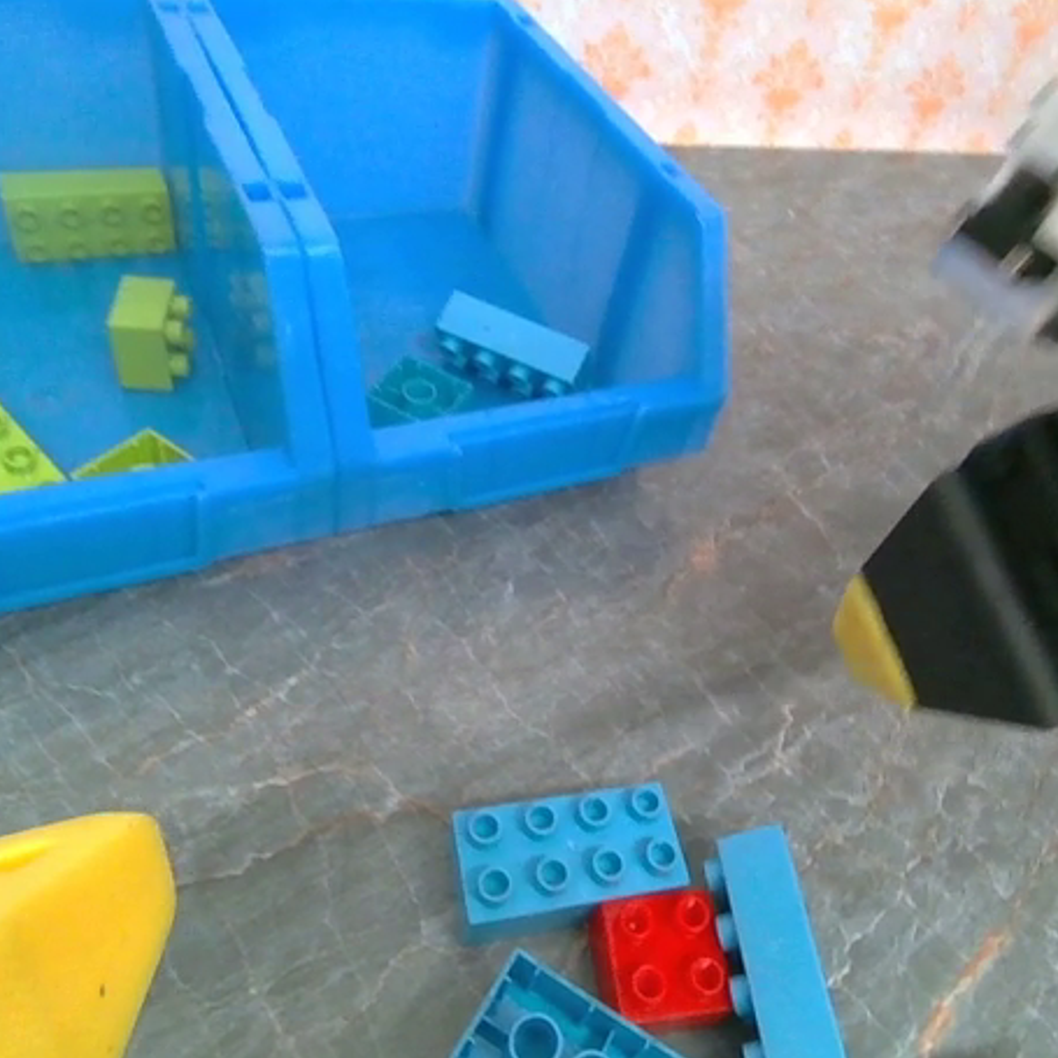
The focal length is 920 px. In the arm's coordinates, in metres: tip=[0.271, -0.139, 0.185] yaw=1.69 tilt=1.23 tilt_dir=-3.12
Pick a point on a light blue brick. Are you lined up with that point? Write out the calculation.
Light blue brick: pixel (510, 349)
Going straight down, the gripper lands: below the image
Gap right in the image: about -0.011 m
Gap up in the image: about 0.275 m
Image right, in the arm's axes = (cos(yaw), sin(yaw)) = (cos(1.69), sin(1.69)) = (-0.119, 0.993)
Image up, in the arm's axes = (-sin(yaw), cos(yaw)) = (-0.993, -0.119)
Move = gap right * image right + gap up * image up = -0.011 * (-0.119, 0.993) + 0.275 * (-0.993, -0.119) = (-0.272, -0.044) m
New position = tip + move = (0.271, -0.139) + (-0.272, -0.044) = (-0.001, -0.183) m
Length of the move = sqrt((-0.272)^2 + (-0.044)^2) = 0.276 m
Lined up (within 0.02 m)? 0.276 >= 0.02, so no
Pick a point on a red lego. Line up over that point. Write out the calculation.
Red lego: pixel (659, 954)
Going straight down, the gripper lands: below the image
Gap right in the image: about 0.049 m
Gap up in the image: about 0.047 m
Image right, in the arm's axes = (cos(yaw), sin(yaw)) = (cos(1.69), sin(1.69)) = (-0.119, 0.993)
Image up, in the arm's axes = (-sin(yaw), cos(yaw)) = (-0.993, -0.119)
Move = gap right * image right + gap up * image up = 0.049 * (-0.119, 0.993) + 0.047 * (-0.993, -0.119) = (-0.053, 0.043) m
New position = tip + move = (0.271, -0.139) + (-0.053, 0.043) = (0.218, -0.096) m
Length of the move = sqrt((-0.053)^2 + 0.043^2) = 0.068 m
Already lined up (within 0.02 m)? 0.068 >= 0.02, so no
